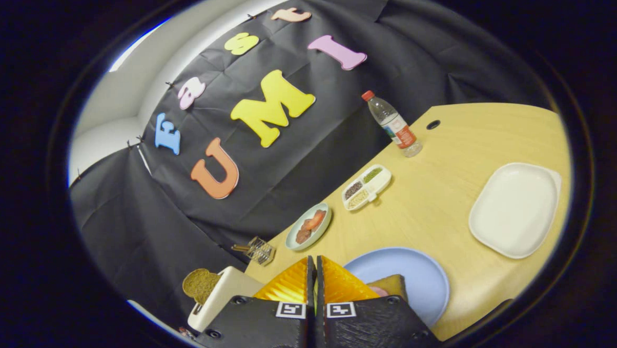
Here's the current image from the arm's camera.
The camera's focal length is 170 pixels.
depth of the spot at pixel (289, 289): 8.2 cm
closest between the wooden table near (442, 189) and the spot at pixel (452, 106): The wooden table near (442, 189)
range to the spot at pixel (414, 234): 22.9 cm
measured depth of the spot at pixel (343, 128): 74.1 cm
